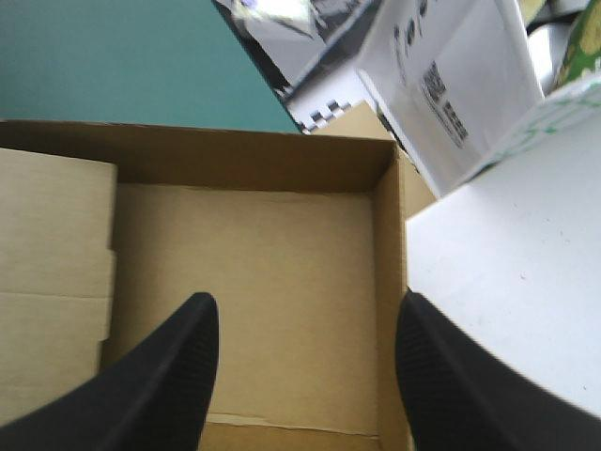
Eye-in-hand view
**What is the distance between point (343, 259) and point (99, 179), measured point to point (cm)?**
19.3 centimetres

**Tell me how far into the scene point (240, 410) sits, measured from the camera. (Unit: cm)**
35.7 centimetres

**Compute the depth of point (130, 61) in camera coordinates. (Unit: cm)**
42.1 centimetres

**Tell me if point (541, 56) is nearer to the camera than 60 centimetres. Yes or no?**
yes

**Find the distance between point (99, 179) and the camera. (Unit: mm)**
317 millimetres

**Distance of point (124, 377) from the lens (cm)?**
8.0 centimetres

